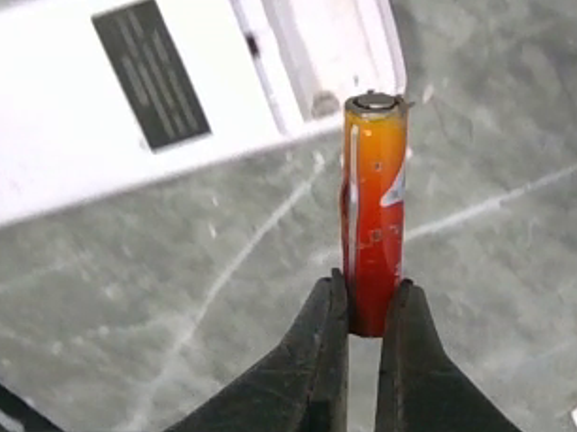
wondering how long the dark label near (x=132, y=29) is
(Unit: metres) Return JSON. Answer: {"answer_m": 0.035}
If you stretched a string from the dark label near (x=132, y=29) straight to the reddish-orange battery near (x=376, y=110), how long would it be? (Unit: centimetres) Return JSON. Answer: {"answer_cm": 9.8}
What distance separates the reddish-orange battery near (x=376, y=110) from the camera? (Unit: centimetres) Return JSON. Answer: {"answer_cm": 12.8}
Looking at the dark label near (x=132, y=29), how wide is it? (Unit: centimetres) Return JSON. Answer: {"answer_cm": 1.6}
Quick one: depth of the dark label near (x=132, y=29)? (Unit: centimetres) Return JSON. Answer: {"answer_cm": 19.9}
